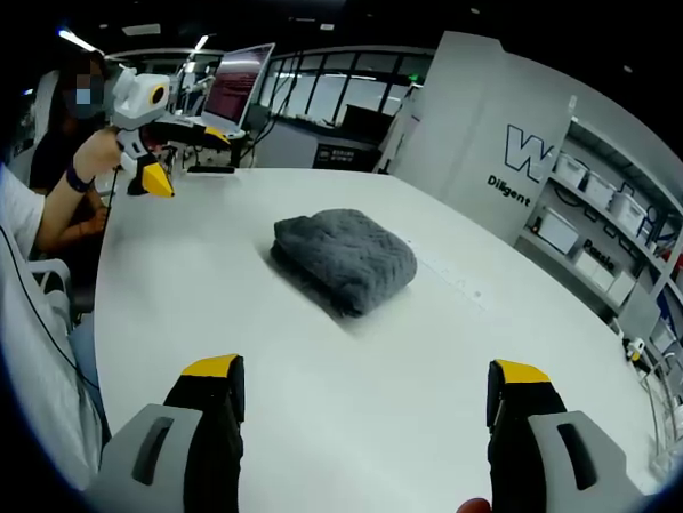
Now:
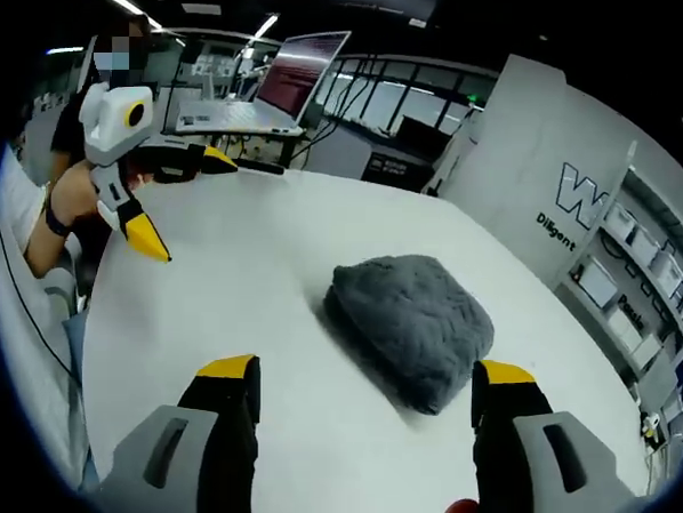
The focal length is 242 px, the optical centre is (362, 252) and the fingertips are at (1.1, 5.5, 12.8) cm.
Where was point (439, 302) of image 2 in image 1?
[360, 238]
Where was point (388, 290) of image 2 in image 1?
[316, 232]
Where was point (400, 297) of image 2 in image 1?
[325, 236]
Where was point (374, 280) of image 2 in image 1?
[302, 225]
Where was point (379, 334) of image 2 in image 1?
[309, 260]
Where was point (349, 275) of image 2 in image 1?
[284, 225]
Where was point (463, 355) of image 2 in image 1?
[379, 270]
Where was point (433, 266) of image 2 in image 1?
[356, 216]
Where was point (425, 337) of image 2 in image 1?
[344, 258]
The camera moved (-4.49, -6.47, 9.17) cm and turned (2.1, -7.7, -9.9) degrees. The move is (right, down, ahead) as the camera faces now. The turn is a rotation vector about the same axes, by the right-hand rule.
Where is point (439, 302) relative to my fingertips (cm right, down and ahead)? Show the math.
Match in image 1: (360, 238)
Lens distortion: small
With the camera's turn undone = (360, 238) rotated by (-2.1, 7.7, 9.9) degrees = (394, 249)
Shift in y = 249 - 302 = -53 px
Pixels from centre = 249 - 252 = -3 px
Depth = (focal length * move down - pixels from centre * move ahead) / shift = (242 * (-6.47) - (-3) * 9.17) / (-53) = (-1565.74 - (-27.51)) / (-53) = -1538.23 / (-53) = 29.0 cm
Right of the camera: about 9.7 cm
Down from the camera: about 6.3 cm
From the fingertips = (right, down, depth) - fingertips = (9.7, 6.3, 29.0) - (1.1, 5.5, 12.8) = (8.6, 0.8, 16.2) cm
Between the fingers? no
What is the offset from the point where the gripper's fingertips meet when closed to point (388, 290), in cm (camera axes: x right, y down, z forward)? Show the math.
Match in image 1: (316, 232)
Lens distortion: small
With the camera's turn undone = (316, 232) rotated by (-2.1, 7.7, 9.9) degrees = (352, 236)
Shift in y = 236 - 290 = -54 px
Pixels from centre = 236 - 252 = -16 px
Depth = (focal length * move down - pixels from centre * move ahead) / shift = (242 * (-6.47) - (-16) * 9.17) / (-54) = (-1565.74 - (-146.72)) / (-54) = -1419.02 / (-54) = 26.3 cm
Right of the camera = (x - centre x) * depth / focal length = (388 - 362) * 26.3 / 242 = 2.8 cm
Down from the camera = (y - centre y) * depth / focal length = (290 - 252) * 26.3 / 242 = 4.1 cm
From the fingertips = (right, down, depth) - fingertips = (2.8, 4.1, 26.3) - (1.1, 5.5, 12.8) = (1.7, -1.4, 13.5) cm
Between the fingers? no
